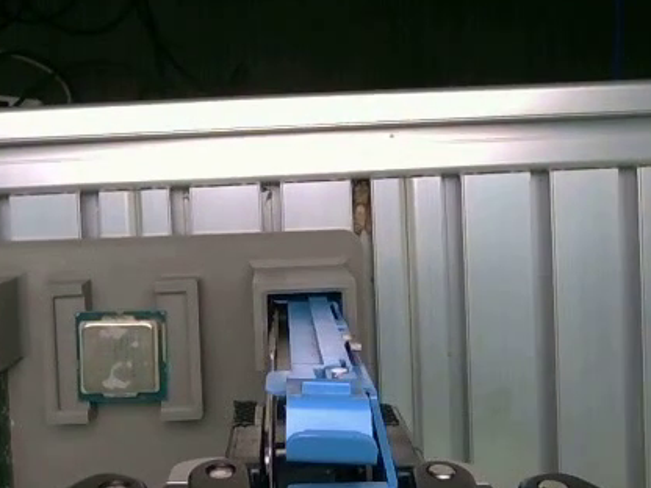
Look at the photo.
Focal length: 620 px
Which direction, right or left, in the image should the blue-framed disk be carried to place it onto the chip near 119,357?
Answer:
left
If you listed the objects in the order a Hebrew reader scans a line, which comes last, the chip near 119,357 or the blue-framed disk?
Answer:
the chip
